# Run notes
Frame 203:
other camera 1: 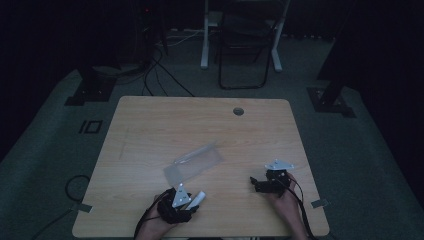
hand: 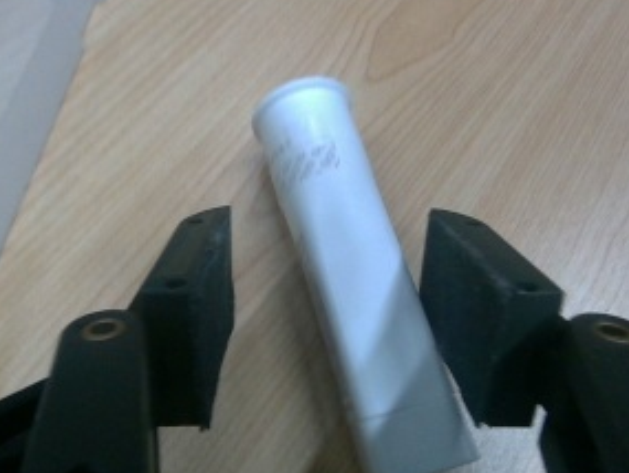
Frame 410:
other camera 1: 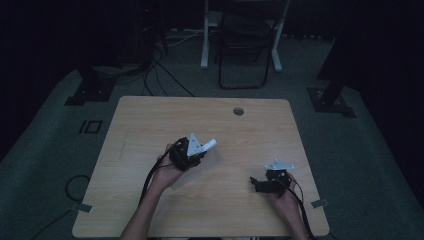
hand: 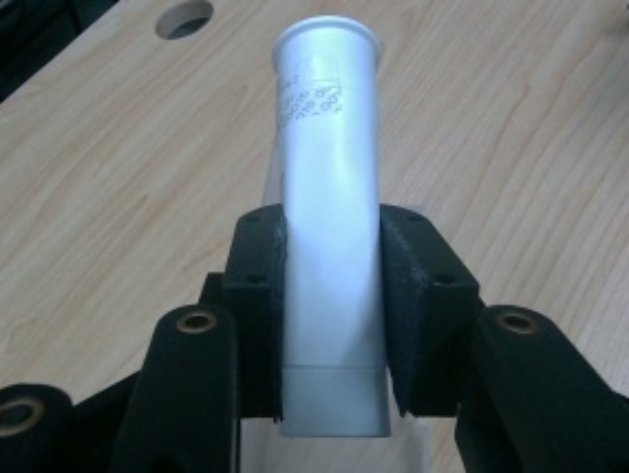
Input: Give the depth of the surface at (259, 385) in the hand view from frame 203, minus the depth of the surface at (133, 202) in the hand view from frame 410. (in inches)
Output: -6.6 in
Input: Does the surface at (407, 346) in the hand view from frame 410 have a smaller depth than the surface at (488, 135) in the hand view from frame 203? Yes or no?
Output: Yes
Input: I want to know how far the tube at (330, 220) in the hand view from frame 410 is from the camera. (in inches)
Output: 3.9 in
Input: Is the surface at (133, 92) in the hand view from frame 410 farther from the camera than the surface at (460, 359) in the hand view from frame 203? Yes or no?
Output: Yes
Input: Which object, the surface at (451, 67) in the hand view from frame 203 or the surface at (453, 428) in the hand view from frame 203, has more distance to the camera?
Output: The surface at (451, 67) in the hand view from frame 203
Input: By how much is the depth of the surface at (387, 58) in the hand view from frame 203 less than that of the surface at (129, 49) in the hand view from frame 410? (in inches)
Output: 8.2 in
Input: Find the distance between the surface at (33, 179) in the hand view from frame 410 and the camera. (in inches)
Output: 12.1 in
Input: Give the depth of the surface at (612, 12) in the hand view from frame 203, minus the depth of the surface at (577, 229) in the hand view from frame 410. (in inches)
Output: -2.2 in
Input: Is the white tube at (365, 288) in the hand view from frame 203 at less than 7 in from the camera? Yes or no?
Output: Yes
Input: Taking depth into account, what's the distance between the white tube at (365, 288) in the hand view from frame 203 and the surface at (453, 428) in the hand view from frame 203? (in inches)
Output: 1.1 in
